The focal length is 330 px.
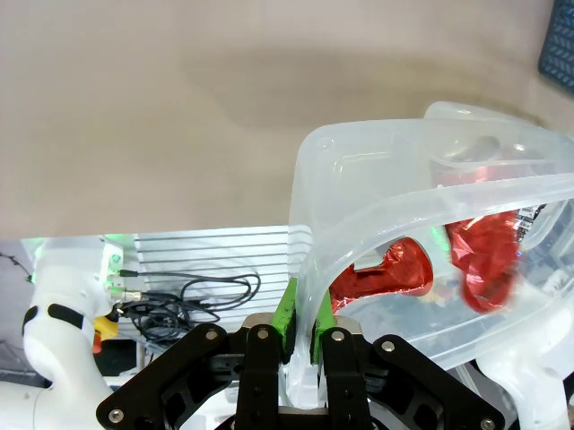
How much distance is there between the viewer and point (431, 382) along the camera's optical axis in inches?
3.34

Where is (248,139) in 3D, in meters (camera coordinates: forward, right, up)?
(0.336, -0.033, 0.088)

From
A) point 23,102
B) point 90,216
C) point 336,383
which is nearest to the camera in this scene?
point 336,383

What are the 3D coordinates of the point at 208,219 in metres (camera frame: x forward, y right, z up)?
(0.373, -0.083, 0.002)

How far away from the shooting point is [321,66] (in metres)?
0.319

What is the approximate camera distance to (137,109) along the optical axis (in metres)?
0.272

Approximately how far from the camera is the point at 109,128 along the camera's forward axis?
270 millimetres

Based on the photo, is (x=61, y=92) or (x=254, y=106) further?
(x=254, y=106)

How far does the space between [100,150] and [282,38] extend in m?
0.208

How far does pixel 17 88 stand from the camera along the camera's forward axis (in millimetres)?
206

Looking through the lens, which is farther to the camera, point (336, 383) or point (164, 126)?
point (164, 126)

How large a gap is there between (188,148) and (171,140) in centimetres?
2.0

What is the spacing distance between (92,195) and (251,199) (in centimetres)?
18.0

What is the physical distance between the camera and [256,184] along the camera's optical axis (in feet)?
1.222

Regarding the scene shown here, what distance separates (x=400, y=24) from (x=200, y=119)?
23.5cm

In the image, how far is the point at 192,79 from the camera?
10.92 inches

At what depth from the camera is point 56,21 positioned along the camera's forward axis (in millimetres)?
191

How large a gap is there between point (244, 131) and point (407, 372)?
11.36 inches

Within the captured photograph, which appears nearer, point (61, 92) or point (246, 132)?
point (61, 92)

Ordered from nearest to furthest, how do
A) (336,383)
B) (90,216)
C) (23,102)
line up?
(336,383) → (23,102) → (90,216)

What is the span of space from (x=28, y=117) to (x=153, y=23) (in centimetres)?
14.5

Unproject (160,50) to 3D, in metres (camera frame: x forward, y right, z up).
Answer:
(0.250, -0.107, 0.154)

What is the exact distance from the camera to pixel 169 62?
260 millimetres
